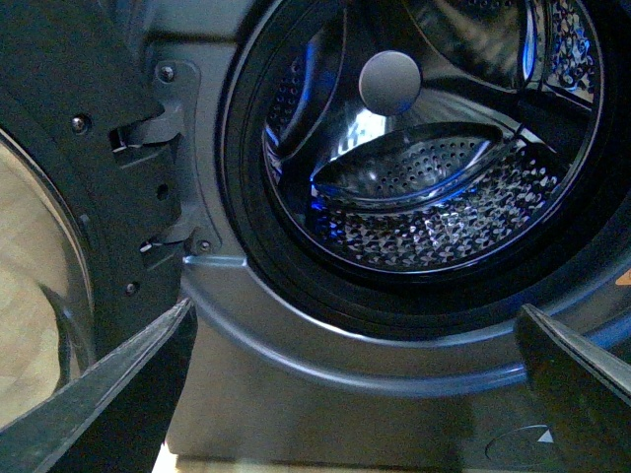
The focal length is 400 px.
Of the two, the spot at <616, 243> and the spot at <185, 76>, which one is farther back?
Answer: I think the spot at <616, 243>.
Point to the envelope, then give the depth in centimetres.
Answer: No envelope in view, so I can't say.
In terms of distance to the camera, which is greater: the spot at <298, 40> or the spot at <303, 307>?
Answer: I'd go with the spot at <303, 307>.
Which is the closer of the two, the door or the spot at <364, 300>?
Answer: It looks like the door is nearer.
